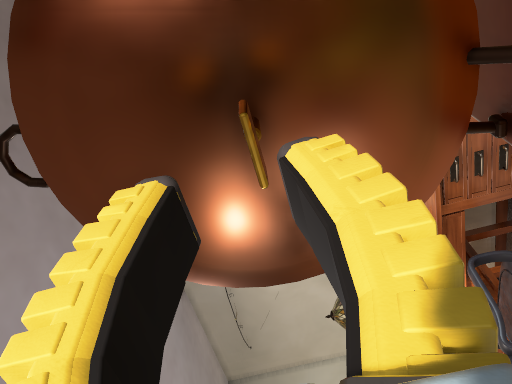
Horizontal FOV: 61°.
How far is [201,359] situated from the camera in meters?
3.060

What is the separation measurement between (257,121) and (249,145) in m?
0.029

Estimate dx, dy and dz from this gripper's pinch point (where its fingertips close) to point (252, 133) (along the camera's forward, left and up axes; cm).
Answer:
(3.2, -0.5, 2.7)

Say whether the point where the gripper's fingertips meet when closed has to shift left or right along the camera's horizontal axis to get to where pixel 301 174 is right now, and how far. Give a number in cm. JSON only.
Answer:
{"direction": "right", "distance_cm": 1.9}

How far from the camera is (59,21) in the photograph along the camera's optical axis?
0.180 meters

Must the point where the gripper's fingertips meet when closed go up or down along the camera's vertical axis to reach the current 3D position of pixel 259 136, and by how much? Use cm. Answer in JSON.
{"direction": "up", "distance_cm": 2.8}

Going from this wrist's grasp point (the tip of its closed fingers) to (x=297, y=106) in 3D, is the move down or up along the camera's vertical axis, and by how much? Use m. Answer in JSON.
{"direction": "up", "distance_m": 0.044}

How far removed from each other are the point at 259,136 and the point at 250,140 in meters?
0.020

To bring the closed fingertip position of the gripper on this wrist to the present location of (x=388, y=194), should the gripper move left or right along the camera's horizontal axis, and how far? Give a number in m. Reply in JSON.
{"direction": "right", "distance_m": 0.036}

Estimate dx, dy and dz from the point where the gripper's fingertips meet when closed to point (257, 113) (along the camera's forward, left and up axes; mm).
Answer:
(63, -7, 41)

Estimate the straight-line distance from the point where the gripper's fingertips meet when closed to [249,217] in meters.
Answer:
0.093

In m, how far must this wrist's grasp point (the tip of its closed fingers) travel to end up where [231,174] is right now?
0.080

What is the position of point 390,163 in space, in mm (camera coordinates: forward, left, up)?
(221, -68, 15)

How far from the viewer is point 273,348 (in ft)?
11.292

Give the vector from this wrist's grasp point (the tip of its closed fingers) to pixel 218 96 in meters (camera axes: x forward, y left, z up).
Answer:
(0.058, 0.011, 0.047)

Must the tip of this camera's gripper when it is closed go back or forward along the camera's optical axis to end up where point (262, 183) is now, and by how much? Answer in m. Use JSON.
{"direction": "forward", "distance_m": 0.043}

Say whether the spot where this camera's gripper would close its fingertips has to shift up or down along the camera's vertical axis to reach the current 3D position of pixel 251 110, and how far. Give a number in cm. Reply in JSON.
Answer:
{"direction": "up", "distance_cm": 4.2}

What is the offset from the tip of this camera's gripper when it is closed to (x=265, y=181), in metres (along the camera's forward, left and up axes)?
(0.043, -0.010, 0.008)

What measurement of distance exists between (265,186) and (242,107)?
35 mm

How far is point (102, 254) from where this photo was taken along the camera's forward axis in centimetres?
10.7
